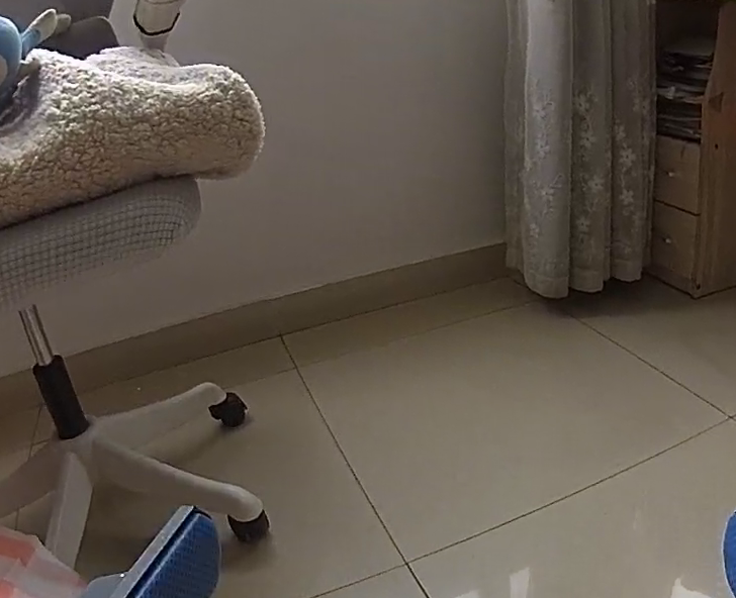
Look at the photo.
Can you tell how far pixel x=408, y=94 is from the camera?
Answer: About 4.5 feet.
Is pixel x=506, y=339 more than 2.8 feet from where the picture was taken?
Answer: Yes.
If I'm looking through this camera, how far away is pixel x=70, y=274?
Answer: About 1.8 feet.
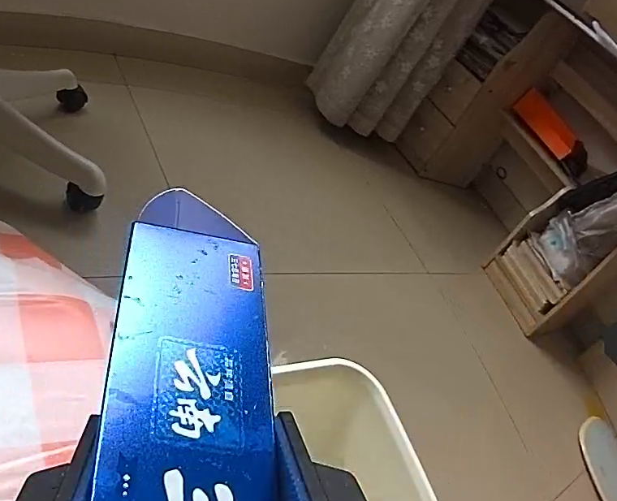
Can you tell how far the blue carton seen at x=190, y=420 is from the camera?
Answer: About 0.3 feet.
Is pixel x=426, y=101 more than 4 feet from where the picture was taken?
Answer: Yes.
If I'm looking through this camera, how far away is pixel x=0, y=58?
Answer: About 3.1 feet.
